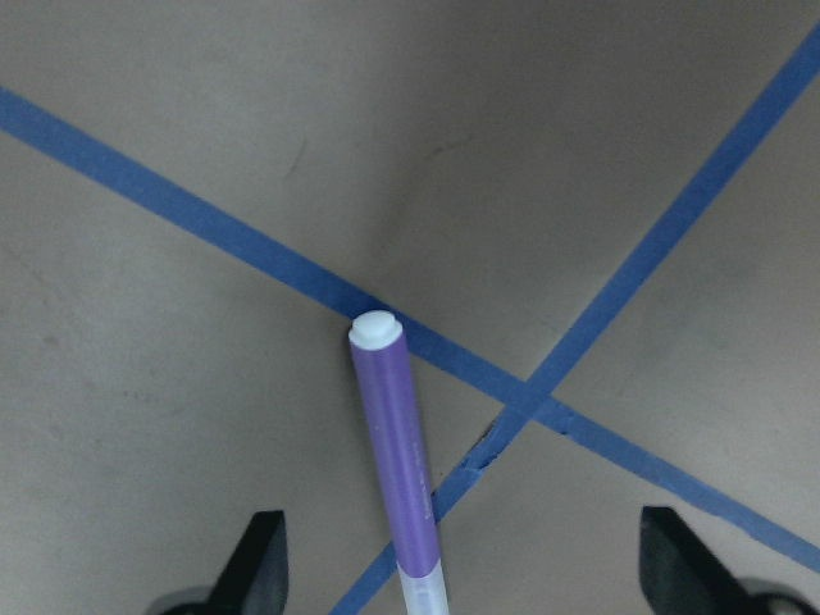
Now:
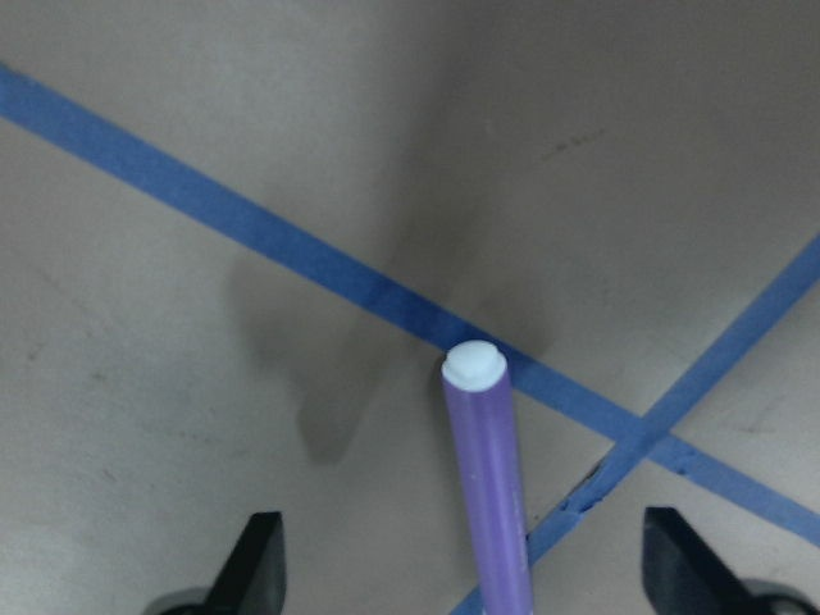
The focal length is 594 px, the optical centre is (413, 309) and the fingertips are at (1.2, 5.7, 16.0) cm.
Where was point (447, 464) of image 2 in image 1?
[360, 424]
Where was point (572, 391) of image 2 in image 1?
[464, 358]
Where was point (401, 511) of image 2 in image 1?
[322, 468]
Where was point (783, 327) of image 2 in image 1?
[635, 303]
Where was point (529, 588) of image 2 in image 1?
[437, 542]
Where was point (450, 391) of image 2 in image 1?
[356, 351]
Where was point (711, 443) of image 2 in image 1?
[587, 406]
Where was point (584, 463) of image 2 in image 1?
[479, 423]
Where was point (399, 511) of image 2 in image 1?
[319, 467]
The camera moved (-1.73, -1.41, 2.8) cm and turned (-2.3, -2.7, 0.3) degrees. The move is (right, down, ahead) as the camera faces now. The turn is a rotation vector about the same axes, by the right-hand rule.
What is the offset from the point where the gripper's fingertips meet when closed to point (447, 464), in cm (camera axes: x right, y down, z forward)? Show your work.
Match in image 1: (360, 424)
Lens distortion: small
Without the rotation = (360, 424) rotated by (2.3, 2.7, -0.3) degrees = (389, 399)
Shift in y = 399 - 464 = -65 px
Pixels from centre = 399 - 309 = 90 px
Depth = (focal length * move down - pixels from centre * move ahead) / shift = (594 * (-1.41) - 90 * 2.8) / (-65) = (-837.54 - 252) / (-65) = -1089.54 / (-65) = 16.8 cm
Right of the camera = (x - centre x) * depth / focal length = (447 - 413) * 16.8 / 594 = 1.0 cm
Down from the camera = (y - centre y) * depth / focal length = (464 - 309) * 16.8 / 594 = 4.4 cm
Offset = (right, down, depth) - fingertips = (1.0, 4.4, 16.8) - (1.2, 5.7, 16.0) = (-0.2, -1.3, 0.8) cm
Between the fingers? maybe
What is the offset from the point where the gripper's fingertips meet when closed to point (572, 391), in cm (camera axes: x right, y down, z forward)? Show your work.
Match in image 1: (464, 358)
Lens distortion: small
Without the rotation = (464, 358) rotated by (2.3, 2.7, -0.3) degrees = (492, 334)
Shift in x = 492 - 572 = -80 px
Pixels from centre = 492 - 413 = 79 px
Depth = (focal length * move right - pixels from centre * move ahead) / shift = (594 * (-1.73) - 79 * 2.8) / (-80) = (-1027.62 - 221.2) / (-80) = -1248.82 / (-80) = 15.6 cm
Right of the camera = (x - centre x) * depth / focal length = (572 - 413) * 15.6 / 594 = 4.2 cm
Down from the camera = (y - centre y) * depth / focal length = (391 - 309) * 15.6 / 594 = 2.2 cm
Offset = (right, down, depth) - fingertips = (4.2, 2.2, 15.6) - (1.2, 5.7, 16.0) = (3.0, -3.5, -0.4) cm
Between the fingers? no
